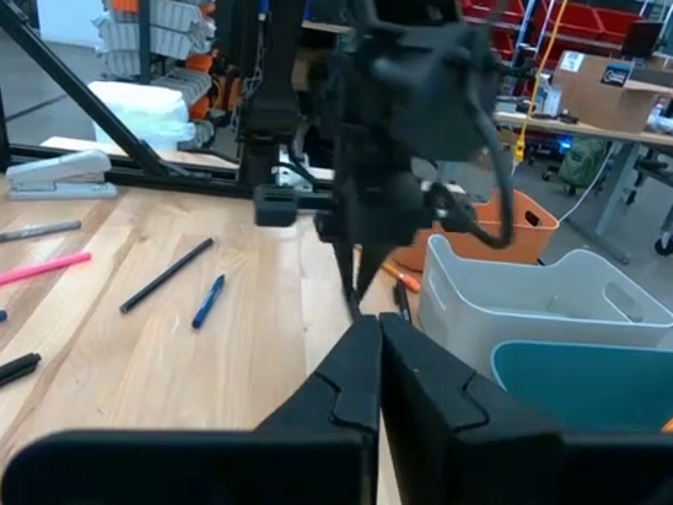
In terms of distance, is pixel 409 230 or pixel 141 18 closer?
pixel 409 230

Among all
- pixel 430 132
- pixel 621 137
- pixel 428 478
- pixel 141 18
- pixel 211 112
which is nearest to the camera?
pixel 428 478

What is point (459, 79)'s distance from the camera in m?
0.272

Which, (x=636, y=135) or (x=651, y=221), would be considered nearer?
(x=636, y=135)

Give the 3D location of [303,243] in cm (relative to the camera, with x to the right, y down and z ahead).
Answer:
(-4.2, -1.2, 59.4)

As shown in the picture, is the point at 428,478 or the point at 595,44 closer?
the point at 428,478

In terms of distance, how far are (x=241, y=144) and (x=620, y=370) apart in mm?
526

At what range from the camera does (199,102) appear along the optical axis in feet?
9.434

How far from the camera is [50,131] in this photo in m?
3.042

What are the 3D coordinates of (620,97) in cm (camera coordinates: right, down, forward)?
(145.6, -79.4, 241.4)

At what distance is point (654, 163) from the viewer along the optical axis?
3.335 m

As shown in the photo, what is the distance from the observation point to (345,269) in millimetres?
407

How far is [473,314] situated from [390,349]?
0.311 meters

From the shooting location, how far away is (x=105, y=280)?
451 mm

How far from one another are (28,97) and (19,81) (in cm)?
42.1

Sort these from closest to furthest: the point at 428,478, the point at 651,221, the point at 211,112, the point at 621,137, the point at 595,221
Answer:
1. the point at 428,478
2. the point at 621,137
3. the point at 211,112
4. the point at 595,221
5. the point at 651,221

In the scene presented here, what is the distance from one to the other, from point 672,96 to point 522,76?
80.5cm

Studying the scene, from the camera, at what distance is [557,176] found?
380.5 centimetres

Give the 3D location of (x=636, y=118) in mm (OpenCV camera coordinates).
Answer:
(1617, -725, 2540)

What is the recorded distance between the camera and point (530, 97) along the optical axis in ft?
8.036

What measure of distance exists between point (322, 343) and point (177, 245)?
0.220 m

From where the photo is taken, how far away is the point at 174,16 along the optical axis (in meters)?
2.397

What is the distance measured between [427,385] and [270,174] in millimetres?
638
